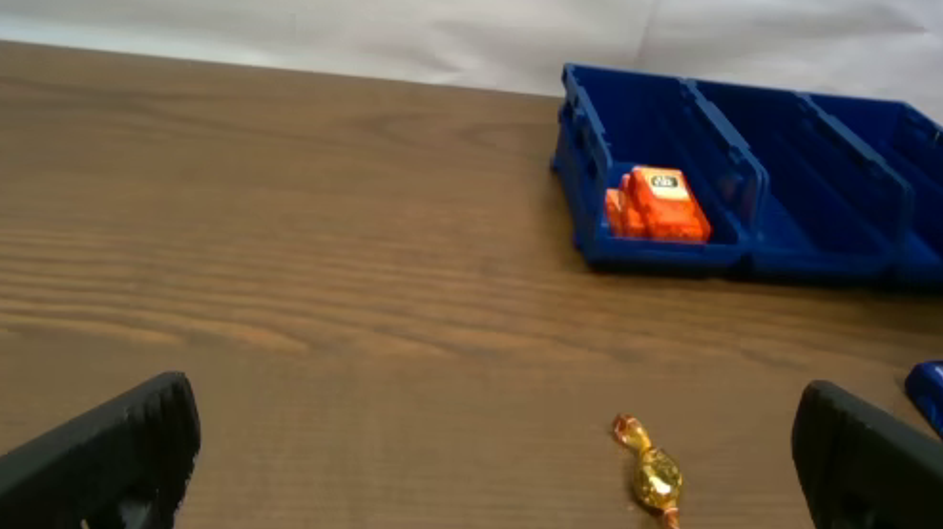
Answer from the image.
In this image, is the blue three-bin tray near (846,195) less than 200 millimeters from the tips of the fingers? no
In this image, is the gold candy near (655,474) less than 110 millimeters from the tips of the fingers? no
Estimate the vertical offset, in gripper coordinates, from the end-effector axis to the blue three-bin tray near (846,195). down by 121 millimeters
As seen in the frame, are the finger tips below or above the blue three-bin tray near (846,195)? below
